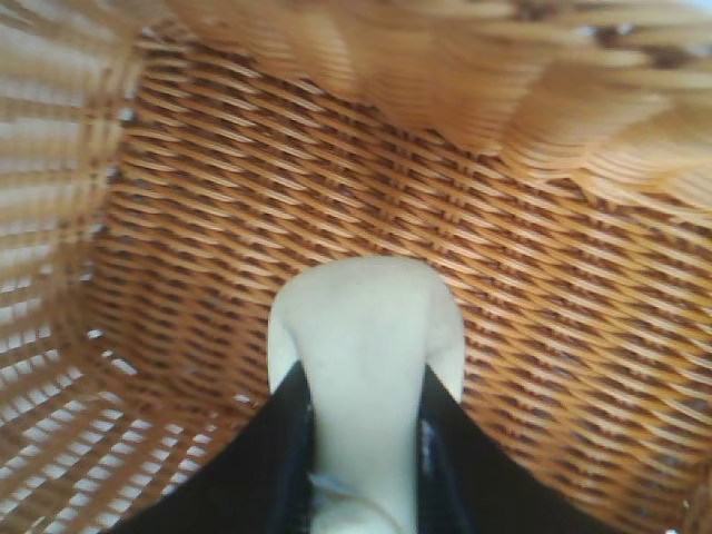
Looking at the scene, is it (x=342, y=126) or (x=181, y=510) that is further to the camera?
(x=342, y=126)

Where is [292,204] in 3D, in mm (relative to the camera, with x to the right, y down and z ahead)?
(-24, -19, 190)

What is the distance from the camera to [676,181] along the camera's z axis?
0.492 ft

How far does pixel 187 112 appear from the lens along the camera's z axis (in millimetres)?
191

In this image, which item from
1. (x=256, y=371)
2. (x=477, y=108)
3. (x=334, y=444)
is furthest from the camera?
(x=256, y=371)

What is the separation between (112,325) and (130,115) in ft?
0.251

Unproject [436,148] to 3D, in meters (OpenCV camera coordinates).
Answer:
(0.023, -0.036, 0.182)

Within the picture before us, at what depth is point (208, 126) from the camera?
19.0cm

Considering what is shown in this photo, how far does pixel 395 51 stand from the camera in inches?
5.19

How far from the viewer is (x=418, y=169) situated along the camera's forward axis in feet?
0.597

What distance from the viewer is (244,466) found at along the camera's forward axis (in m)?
0.078

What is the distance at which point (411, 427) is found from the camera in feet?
0.352

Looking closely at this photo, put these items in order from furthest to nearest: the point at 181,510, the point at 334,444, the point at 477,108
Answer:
the point at 477,108 → the point at 334,444 → the point at 181,510

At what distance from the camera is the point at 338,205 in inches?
7.42

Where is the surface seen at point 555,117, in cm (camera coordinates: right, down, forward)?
(4.5, -3.3, 13.3)

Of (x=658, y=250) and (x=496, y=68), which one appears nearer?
(x=496, y=68)

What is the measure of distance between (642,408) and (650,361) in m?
0.016

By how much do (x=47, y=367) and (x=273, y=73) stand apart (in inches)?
5.08

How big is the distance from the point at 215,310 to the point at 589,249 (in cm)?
12.7

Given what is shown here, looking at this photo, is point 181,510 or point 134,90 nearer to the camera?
point 181,510

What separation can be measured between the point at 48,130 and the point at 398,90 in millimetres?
108

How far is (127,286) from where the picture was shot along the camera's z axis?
20.5cm
